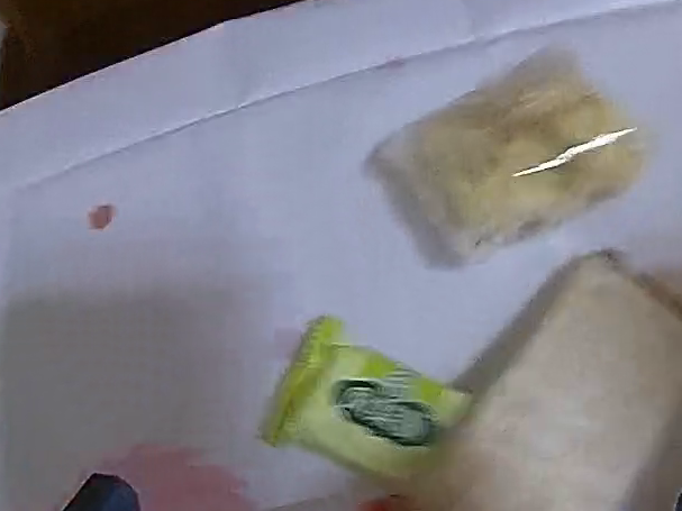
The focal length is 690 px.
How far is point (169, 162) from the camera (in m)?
0.294
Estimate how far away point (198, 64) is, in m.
0.316
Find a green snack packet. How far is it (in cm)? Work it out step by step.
Location: (344, 403)
Endpoints: (333, 460), (392, 359)
Span in the image = sqrt((392 - 333)^2 + (460 - 359)^2) = 117 px
Actual span: about 3.9 cm
Depth = focal length * actual span / span in the image = 690 * 3.9 / 117 = 23.0 cm
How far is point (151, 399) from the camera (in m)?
0.252
